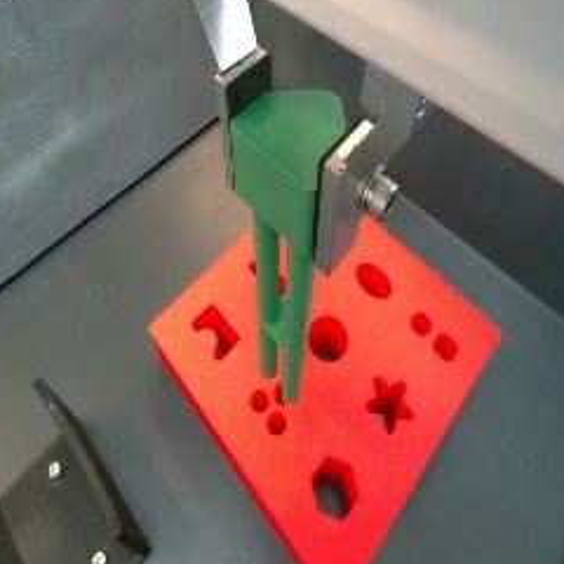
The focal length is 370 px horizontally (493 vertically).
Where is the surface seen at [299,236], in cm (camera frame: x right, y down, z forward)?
(0.6, -1.2, 13.2)

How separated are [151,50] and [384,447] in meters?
0.46

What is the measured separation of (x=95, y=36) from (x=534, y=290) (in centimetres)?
56.2

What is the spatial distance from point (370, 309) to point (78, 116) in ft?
1.26

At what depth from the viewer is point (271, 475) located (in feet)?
0.90

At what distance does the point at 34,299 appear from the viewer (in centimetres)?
39.3

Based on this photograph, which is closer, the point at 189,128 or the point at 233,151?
the point at 233,151

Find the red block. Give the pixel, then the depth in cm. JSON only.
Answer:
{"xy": [330, 388], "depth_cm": 30.5}

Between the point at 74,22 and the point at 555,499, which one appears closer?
the point at 555,499

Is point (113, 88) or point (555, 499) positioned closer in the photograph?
point (555, 499)

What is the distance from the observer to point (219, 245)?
431 millimetres

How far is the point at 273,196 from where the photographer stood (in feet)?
0.44

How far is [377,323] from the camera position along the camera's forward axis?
334 mm

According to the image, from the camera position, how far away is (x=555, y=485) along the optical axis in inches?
12.79

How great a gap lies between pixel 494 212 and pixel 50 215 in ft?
1.64

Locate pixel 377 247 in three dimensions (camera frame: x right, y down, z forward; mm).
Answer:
(95, -26, 372)

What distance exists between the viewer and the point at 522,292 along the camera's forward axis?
16.24 inches

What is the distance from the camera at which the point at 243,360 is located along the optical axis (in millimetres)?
315
